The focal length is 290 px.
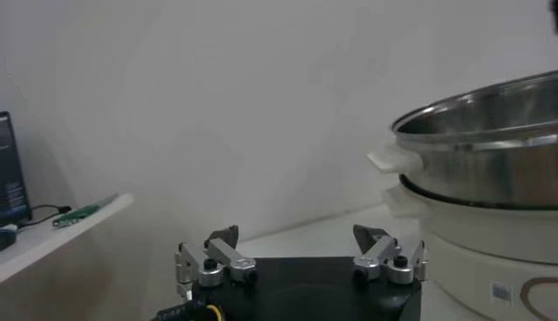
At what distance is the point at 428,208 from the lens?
0.325 meters

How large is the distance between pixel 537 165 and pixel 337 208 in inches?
19.12

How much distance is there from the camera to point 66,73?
0.661m

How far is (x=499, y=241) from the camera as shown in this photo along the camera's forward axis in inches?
10.66

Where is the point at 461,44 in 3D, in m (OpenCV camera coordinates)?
(0.379, -0.249, 0.597)

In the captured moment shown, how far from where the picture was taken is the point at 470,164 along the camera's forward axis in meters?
0.263

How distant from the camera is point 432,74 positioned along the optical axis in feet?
2.016

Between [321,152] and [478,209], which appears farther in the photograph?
[321,152]

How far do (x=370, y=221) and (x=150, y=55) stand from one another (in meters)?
0.611

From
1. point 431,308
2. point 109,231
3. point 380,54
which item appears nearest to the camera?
point 431,308

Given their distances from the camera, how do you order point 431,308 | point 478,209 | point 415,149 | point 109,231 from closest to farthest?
point 478,209, point 415,149, point 431,308, point 109,231

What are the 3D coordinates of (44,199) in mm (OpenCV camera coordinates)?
(-619, 94, 737)

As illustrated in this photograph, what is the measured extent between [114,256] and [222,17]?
670 millimetres

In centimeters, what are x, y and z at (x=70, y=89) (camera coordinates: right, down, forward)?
(-50.0, -17.4, 66.9)

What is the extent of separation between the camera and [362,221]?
62.9 centimetres

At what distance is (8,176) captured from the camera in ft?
2.132

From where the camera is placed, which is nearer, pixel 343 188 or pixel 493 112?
pixel 493 112

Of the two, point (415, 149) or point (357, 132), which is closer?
point (415, 149)

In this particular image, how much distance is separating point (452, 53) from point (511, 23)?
0.124m

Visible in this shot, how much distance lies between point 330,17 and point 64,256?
911 millimetres

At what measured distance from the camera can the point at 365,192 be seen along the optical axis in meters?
0.683

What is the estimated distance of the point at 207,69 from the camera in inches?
25.20

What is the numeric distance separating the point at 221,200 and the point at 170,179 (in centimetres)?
13.5
